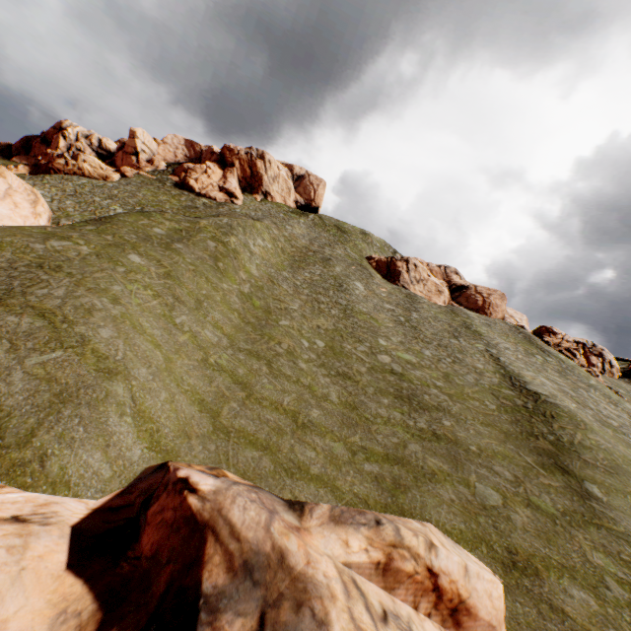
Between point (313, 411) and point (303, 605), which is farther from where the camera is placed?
point (313, 411)

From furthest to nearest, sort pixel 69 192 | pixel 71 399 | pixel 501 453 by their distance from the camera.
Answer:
pixel 69 192
pixel 501 453
pixel 71 399

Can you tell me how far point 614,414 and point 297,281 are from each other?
3359 cm

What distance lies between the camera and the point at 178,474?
780cm

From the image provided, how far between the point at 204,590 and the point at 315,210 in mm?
78616

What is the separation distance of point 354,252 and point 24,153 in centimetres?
6919

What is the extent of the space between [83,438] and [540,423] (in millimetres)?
25927

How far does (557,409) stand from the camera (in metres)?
23.5

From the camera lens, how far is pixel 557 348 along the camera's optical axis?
145ft

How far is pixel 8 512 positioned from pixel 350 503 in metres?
10.4

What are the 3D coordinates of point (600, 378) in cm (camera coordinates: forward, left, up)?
(4281, -3873, -850)

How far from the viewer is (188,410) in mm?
13500

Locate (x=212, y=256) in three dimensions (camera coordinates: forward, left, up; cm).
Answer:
(2822, 922, 525)

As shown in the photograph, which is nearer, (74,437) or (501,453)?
(74,437)

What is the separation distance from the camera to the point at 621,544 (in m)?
13.3

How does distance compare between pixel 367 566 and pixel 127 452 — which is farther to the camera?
pixel 127 452

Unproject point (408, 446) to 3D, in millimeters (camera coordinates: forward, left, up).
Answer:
(17031, -5030, -7052)

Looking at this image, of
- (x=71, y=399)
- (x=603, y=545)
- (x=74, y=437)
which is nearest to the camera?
(x=74, y=437)

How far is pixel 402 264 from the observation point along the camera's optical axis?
2237 inches

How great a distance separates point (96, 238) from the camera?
2098 cm

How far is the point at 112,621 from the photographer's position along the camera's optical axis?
614cm

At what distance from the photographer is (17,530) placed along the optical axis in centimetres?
674

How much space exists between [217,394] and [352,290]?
27053 millimetres
